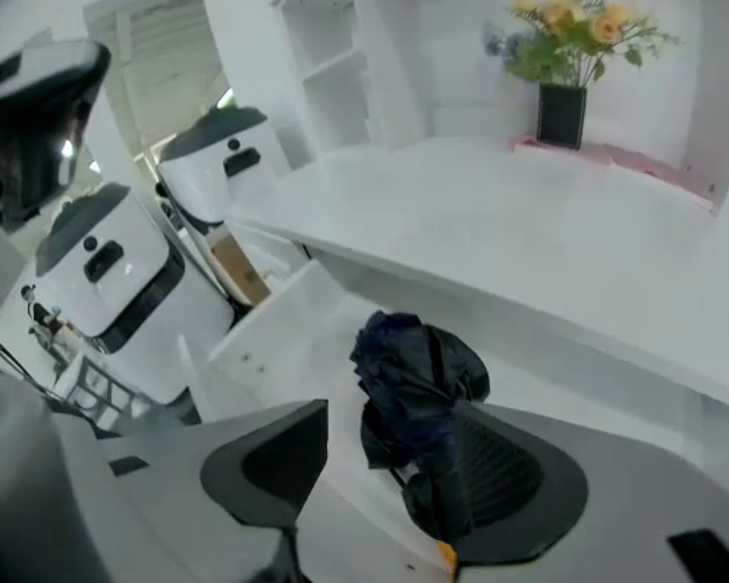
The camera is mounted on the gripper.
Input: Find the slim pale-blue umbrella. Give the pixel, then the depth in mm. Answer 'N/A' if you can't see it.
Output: N/A
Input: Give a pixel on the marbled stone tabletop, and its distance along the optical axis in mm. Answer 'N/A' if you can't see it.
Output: N/A
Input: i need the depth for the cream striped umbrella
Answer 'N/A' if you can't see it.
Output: N/A
